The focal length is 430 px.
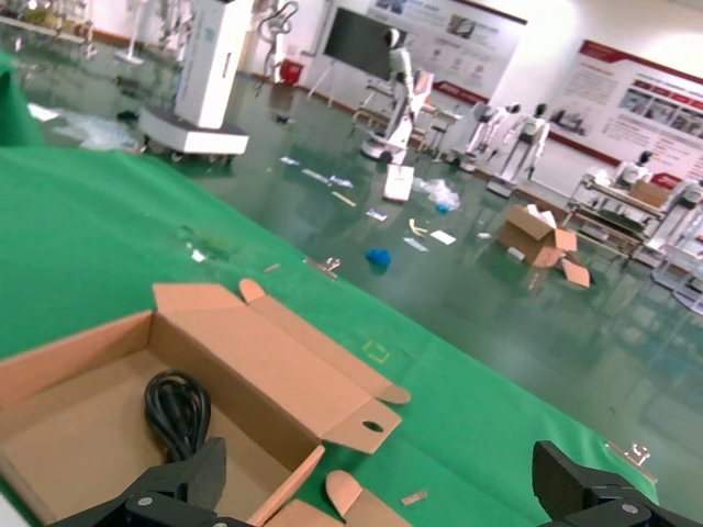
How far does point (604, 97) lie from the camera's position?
5.416 m

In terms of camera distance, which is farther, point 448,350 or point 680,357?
point 680,357

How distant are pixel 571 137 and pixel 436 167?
1801 millimetres

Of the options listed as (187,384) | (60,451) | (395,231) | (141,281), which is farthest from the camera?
(395,231)

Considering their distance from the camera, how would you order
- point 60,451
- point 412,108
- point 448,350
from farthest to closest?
point 412,108, point 448,350, point 60,451

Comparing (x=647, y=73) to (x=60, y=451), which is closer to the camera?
(x=60, y=451)

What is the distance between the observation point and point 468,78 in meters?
5.952

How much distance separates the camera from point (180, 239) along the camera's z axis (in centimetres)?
71.9

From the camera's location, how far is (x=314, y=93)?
23.085 feet

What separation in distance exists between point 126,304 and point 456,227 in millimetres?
3947

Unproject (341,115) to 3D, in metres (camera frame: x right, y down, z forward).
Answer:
(-0.203, -2.391, 6.830)

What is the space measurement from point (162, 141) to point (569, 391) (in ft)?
9.520

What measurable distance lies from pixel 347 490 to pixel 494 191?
612.6cm

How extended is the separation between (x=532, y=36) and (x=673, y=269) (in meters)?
3.492

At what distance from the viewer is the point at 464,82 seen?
5.991m

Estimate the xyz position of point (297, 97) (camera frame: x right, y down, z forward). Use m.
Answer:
(-0.898, -2.680, 6.799)

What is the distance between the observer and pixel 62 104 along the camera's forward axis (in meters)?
2.958

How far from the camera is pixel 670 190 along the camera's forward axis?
212.42 inches

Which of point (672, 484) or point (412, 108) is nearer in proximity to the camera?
point (672, 484)

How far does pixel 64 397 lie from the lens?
15.56 inches

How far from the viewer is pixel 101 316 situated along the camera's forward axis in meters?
0.503

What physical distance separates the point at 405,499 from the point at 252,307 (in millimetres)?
329

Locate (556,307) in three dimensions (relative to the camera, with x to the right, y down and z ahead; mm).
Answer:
(1663, 343, 3519)
